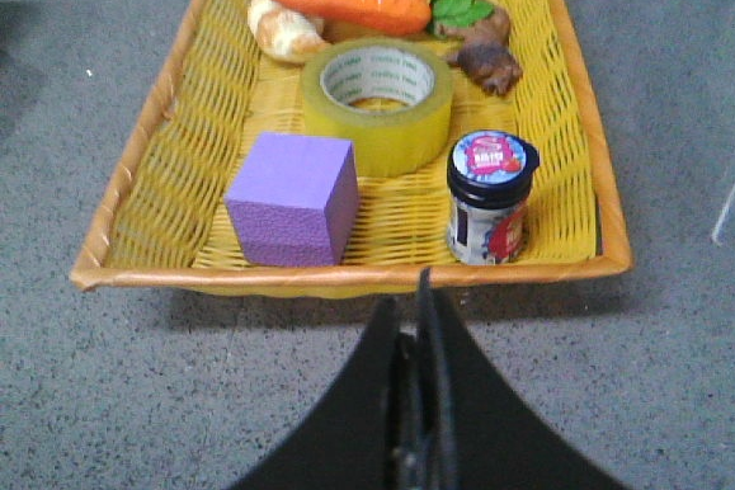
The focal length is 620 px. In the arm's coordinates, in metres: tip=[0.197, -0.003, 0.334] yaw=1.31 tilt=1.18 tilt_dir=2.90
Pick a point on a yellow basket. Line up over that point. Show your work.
Yellow basket: at (159, 231)
Going straight down, the gripper lands: below the picture
Gap right in the picture ≈ -0.161 m
Gap up in the picture ≈ 0.189 m
Picture right, in the arm's axes = (cos(yaw), sin(yaw)) = (cos(1.31), sin(1.31)) = (0.258, 0.966)
Picture up, in the arm's axes = (-sin(yaw), cos(yaw)) = (-0.966, 0.258)
Move = gap right × picture right + gap up × picture up = -0.161 × (0.258, 0.966) + 0.189 × (-0.966, 0.258) = (-0.224, -0.107) m
New position = tip + move = (0.197, -0.003) + (-0.224, -0.107) = (-0.027, -0.110) m
Distance to move = √((-0.224)² + (-0.107)²) = 0.248 m
Lined up before moving (within 0.02 m)? 0.248 ≥ 0.02, so no
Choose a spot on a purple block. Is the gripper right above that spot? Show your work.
Purple block: at (292, 198)
Going straight down, the gripper lands: below the picture
Gap right in the picture ≈ -0.073 m
Gap up in the picture ≈ 0.181 m
Picture right, in the arm's axes = (cos(yaw), sin(yaw)) = (cos(1.31), sin(1.31)) = (0.258, 0.966)
Picture up, in the arm's axes = (-sin(yaw), cos(yaw)) = (-0.966, 0.258)
Move = gap right × picture right + gap up × picture up = -0.073 × (0.258, 0.966) + 0.181 × (-0.966, 0.258) = (-0.194, -0.024) m
New position = tip + move = (0.197, -0.003) + (-0.194, -0.024) = (0.003, -0.027) m
Distance to move = √((-0.194)² + (-0.024)²) = 0.195 m
Lined up (within 0.02 m)? 0.195 ≥ 0.02, so no
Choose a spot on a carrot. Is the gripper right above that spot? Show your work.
Carrot: at (396, 12)
Going straight down, the gripper lands: below the picture
Gap right in the picture ≈ -0.017 m
Gap up in the picture ≈ 0.415 m
Picture right, in the arm's axes = (cos(yaw), sin(yaw)) = (cos(1.31), sin(1.31)) = (0.258, 0.966)
Picture up, in the arm's axes = (-sin(yaw), cos(yaw)) = (-0.966, 0.258)
Move = gap right × picture right + gap up × picture up = -0.017 × (0.258, 0.966) + 0.415 × (-0.966, 0.258) = (-0.405, 0.091) m
New position = tip + move = (0.197, -0.003) + (-0.405, 0.091) = (-0.208, 0.088) m
Distance to move = √((-0.405)² + 0.091²) = 0.415 m
Lined up (within 0.02 m)? 0.415 ≥ 0.02, so no
